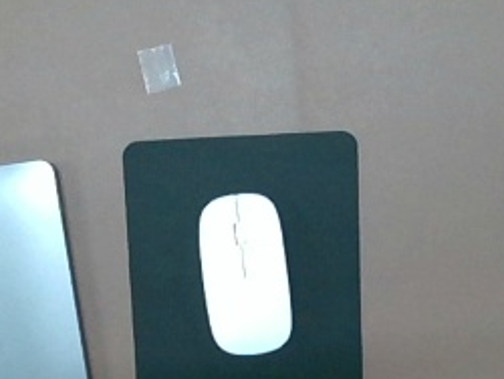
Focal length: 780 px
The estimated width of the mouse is 6.1 cm.
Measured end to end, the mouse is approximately 11.2 cm.
